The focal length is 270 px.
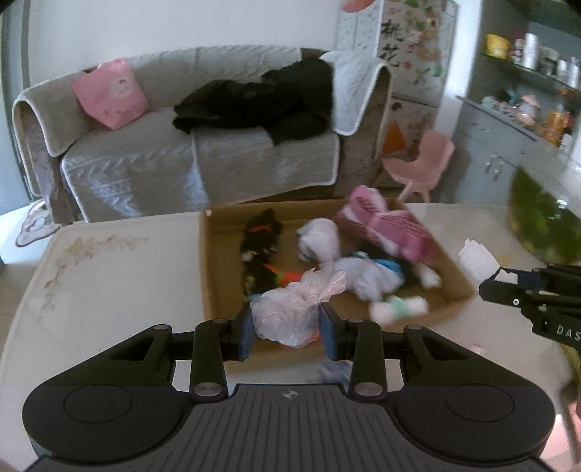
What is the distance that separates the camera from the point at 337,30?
1282 millimetres

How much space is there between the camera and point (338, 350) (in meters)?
0.102

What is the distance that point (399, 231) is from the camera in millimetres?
334

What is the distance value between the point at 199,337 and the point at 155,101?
1.513 meters

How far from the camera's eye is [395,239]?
1.104ft

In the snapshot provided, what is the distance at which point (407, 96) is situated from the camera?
118.1 cm

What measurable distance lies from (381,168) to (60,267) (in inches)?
57.69

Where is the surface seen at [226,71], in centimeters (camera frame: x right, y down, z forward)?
(-33.4, -93.1, 119.8)

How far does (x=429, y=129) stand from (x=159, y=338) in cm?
169.1

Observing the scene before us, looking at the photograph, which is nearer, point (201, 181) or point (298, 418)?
point (298, 418)

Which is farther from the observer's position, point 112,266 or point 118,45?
point 118,45

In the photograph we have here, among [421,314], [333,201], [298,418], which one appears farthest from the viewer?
[333,201]

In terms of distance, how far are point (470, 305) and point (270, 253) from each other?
0.307 meters

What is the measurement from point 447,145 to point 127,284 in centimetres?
137.6

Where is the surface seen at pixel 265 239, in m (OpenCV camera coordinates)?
(-0.031, -0.011, 0.343)

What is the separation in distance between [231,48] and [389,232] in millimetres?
1404

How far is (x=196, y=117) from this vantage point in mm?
892

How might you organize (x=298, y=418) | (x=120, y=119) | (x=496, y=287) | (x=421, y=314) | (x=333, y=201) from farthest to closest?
(x=120, y=119), (x=333, y=201), (x=421, y=314), (x=496, y=287), (x=298, y=418)

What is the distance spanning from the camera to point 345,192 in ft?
4.194

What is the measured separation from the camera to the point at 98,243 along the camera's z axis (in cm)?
36.5

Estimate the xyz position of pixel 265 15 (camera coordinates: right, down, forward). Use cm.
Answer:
(-14.0, -133.2, 113.8)

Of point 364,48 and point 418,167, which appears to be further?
point 418,167

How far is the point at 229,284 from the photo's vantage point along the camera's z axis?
333 mm
